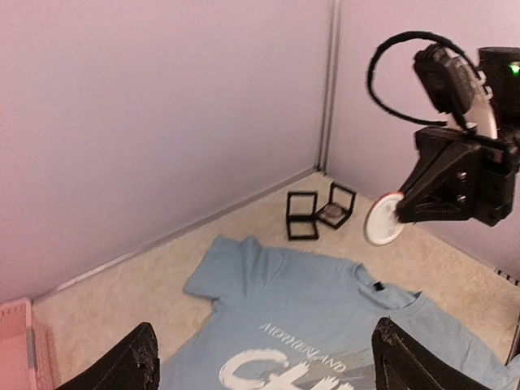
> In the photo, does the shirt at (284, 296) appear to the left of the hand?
No.
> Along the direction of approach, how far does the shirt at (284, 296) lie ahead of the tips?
12.0 inches or so.
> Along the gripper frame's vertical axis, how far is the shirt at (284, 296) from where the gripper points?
Go 11.8 inches down.
